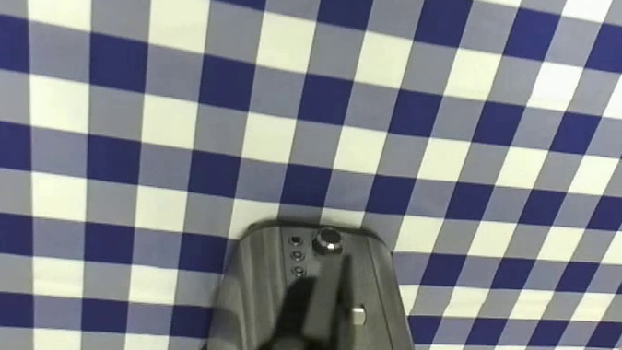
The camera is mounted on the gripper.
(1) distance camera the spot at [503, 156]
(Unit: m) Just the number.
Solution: 0.619
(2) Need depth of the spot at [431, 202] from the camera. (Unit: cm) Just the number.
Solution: 63.9
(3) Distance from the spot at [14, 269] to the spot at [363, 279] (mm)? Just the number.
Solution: 306
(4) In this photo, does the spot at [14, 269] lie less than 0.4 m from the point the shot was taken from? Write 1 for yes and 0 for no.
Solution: 0
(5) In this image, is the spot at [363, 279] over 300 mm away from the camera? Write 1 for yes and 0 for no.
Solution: 1
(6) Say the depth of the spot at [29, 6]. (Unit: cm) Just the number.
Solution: 51.3
